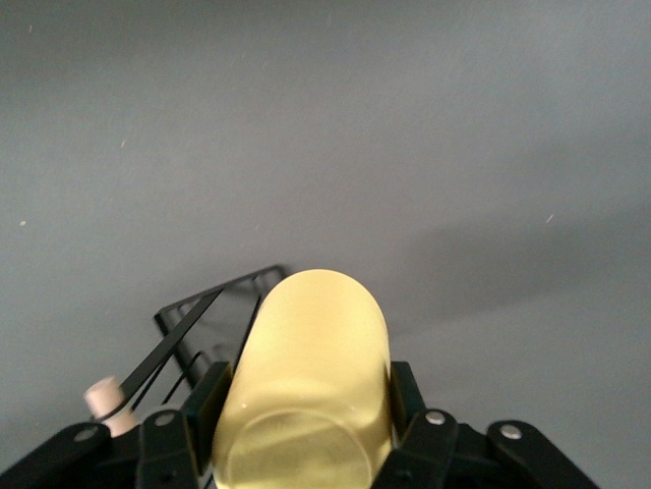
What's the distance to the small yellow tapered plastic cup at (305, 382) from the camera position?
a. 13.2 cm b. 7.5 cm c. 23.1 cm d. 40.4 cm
a. 13.2 cm
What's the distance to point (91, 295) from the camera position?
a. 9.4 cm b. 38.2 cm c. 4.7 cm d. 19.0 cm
b. 38.2 cm
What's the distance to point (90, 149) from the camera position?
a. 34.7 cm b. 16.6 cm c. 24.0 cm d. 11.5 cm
a. 34.7 cm
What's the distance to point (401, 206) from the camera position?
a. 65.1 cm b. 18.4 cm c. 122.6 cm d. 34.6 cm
d. 34.6 cm
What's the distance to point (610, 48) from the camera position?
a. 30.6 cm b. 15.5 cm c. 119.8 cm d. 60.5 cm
a. 30.6 cm
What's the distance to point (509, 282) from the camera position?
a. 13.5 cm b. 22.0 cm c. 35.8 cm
c. 35.8 cm
